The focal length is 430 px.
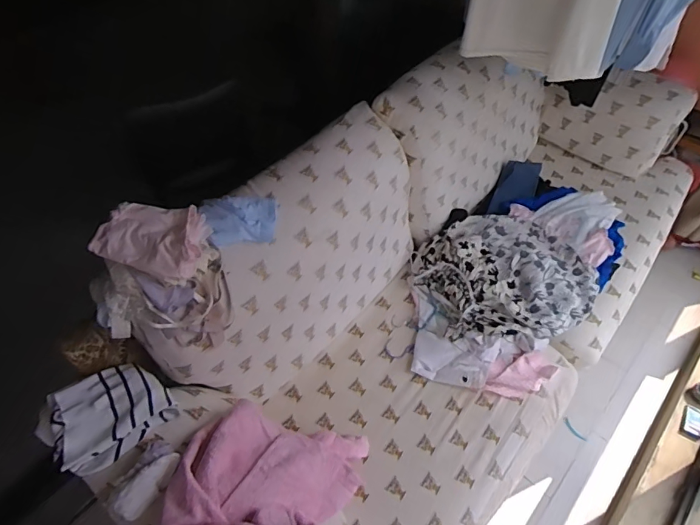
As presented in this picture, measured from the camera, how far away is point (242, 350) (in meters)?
1.060

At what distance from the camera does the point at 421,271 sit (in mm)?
1428

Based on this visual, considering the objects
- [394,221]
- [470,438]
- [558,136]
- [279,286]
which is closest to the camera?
[279,286]

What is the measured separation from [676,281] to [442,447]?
1501 millimetres

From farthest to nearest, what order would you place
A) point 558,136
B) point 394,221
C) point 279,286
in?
point 558,136 → point 394,221 → point 279,286

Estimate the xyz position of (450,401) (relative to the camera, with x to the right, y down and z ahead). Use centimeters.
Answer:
(28.4, 39.0, 121.5)

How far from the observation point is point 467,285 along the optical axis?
134.9cm

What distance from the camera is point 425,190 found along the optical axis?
4.604 feet

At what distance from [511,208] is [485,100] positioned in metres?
0.392

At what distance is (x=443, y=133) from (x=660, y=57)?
26.02 inches

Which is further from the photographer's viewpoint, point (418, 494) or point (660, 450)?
point (660, 450)

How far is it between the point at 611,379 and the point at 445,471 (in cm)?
87.4

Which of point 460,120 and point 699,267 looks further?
point 699,267

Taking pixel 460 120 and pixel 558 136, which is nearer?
pixel 460 120

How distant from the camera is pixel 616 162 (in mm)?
1708

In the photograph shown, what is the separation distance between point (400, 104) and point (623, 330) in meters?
1.294

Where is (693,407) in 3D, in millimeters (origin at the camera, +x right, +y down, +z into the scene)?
(1183, 499, 1492)

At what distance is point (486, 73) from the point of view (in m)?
1.435

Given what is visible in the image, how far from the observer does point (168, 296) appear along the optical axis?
86.9 centimetres

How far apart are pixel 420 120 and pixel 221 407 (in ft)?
3.136

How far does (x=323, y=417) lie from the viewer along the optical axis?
1.189 meters

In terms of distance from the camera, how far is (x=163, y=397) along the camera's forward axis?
3.023 feet

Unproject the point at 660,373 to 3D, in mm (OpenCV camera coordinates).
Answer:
(1213, 435, 1691)
